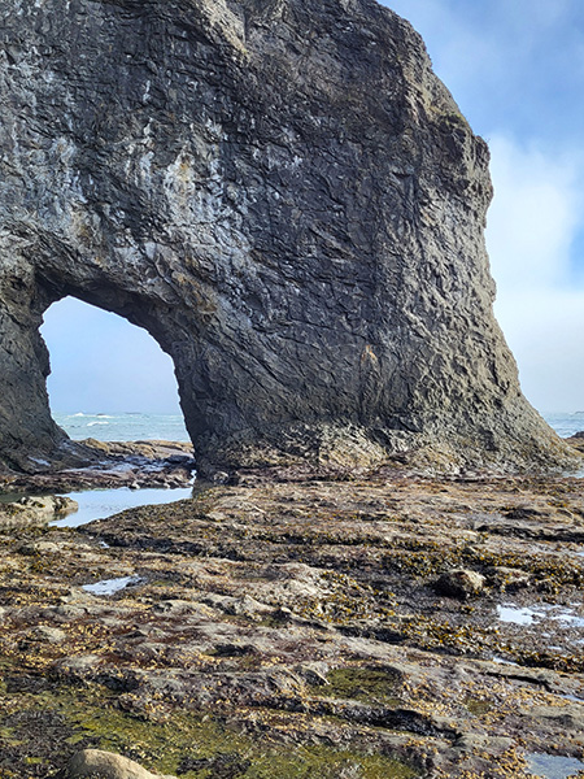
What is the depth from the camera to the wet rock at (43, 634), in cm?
552.2
